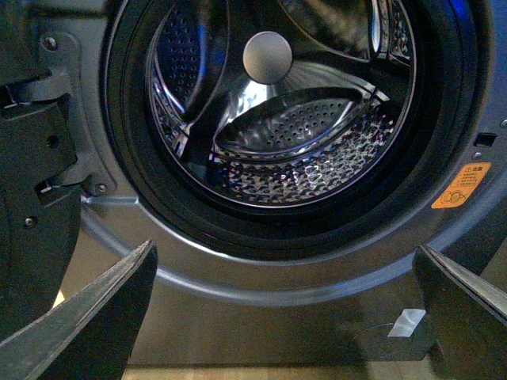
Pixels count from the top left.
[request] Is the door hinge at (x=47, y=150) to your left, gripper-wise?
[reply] Yes
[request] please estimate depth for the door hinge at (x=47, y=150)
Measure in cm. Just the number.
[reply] 27.8
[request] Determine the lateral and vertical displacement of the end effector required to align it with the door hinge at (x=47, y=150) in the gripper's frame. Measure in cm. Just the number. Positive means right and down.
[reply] (-19.2, 3.8)
